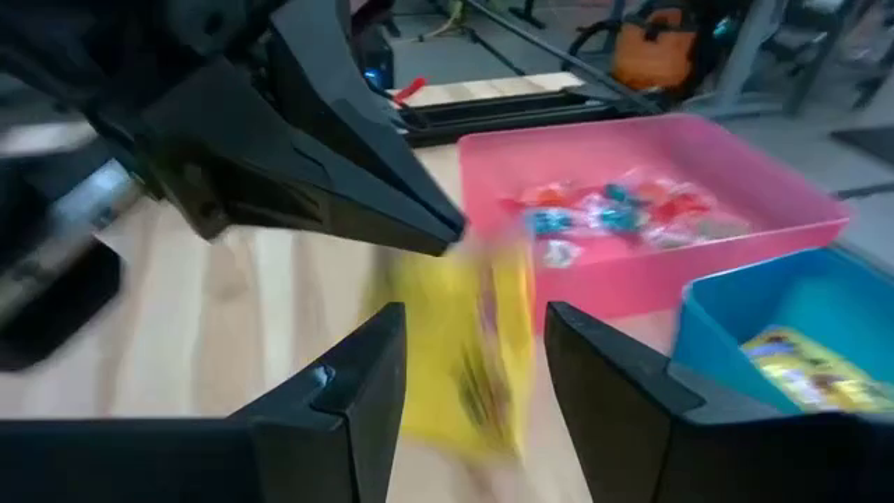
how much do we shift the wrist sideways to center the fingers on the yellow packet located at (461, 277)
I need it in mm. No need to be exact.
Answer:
left 5 mm
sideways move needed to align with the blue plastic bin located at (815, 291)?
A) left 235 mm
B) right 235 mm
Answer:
B) right 235 mm
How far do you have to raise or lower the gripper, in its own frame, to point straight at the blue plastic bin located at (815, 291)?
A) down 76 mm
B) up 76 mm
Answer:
A) down 76 mm
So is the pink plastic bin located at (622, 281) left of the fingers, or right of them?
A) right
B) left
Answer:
A) right
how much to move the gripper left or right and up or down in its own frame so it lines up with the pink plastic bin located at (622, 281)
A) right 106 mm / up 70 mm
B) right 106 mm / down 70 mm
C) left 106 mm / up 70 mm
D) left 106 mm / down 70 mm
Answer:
B) right 106 mm / down 70 mm
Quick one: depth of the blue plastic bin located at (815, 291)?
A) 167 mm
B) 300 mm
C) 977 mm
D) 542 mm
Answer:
B) 300 mm
